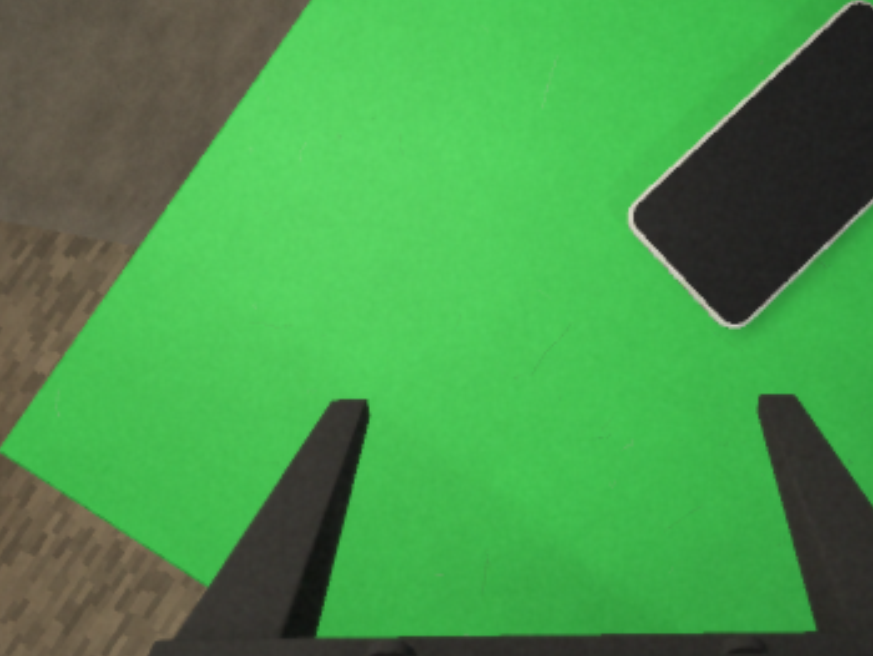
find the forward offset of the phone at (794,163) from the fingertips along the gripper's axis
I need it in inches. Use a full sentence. Along where the gripper points, the separation between its tips and the phone at (794,163) is 9.8 inches.
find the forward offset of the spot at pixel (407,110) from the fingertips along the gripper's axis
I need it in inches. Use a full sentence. Along where the gripper points, the separation between its tips and the spot at pixel (407,110) is 10.5 inches.
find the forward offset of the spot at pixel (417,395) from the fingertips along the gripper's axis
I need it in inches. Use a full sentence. Along where the gripper points, the separation between its tips and the spot at pixel (417,395) is 7.5 inches.
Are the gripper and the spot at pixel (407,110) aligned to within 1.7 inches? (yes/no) No.
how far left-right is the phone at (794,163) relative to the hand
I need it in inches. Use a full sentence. In the left-right direction, the phone at (794,163) is displaced from the claw by 4.3 inches to the right.
